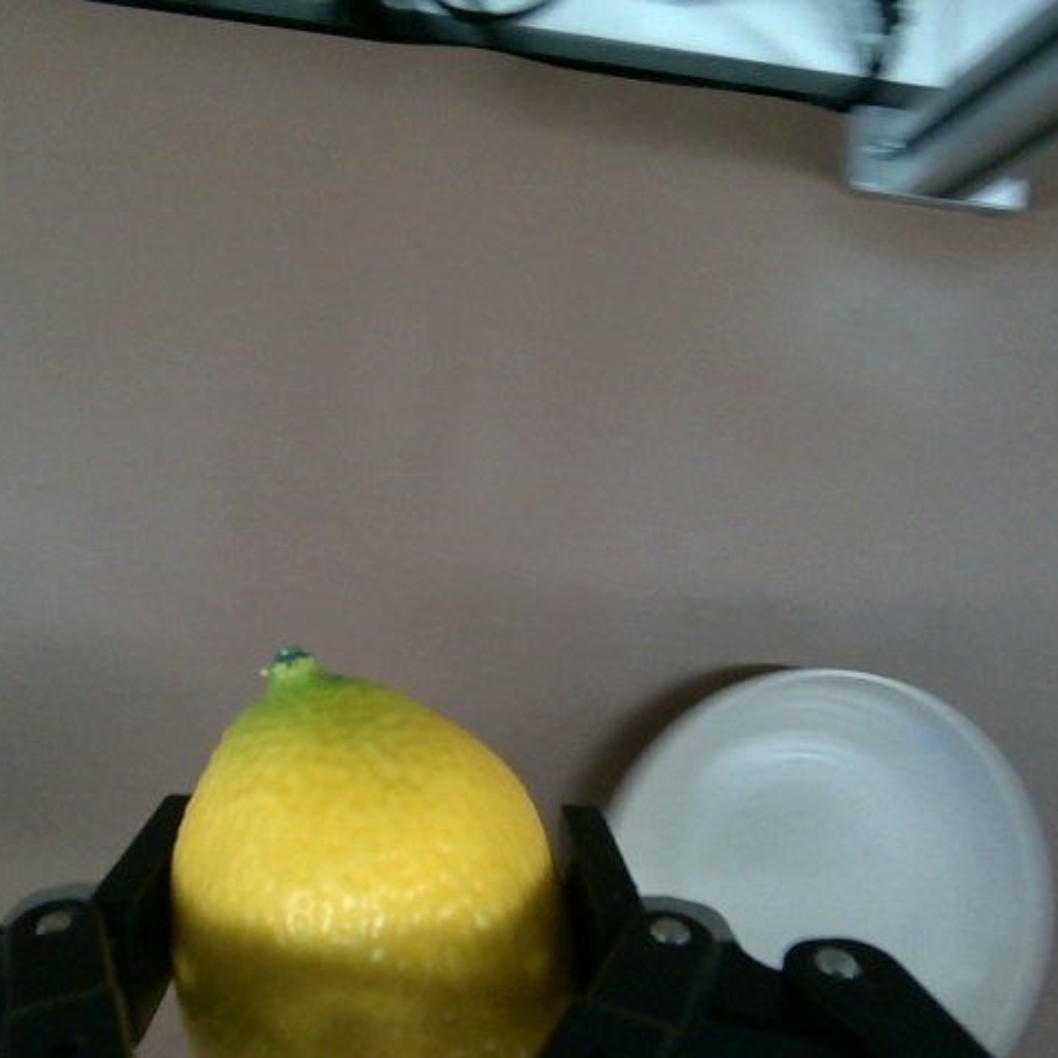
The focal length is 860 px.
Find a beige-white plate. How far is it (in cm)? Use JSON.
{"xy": [851, 849], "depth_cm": 37.1}
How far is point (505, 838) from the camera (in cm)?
12.6
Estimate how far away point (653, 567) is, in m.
0.373
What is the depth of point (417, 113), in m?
0.370
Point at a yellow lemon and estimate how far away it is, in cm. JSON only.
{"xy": [364, 871], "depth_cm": 11.6}
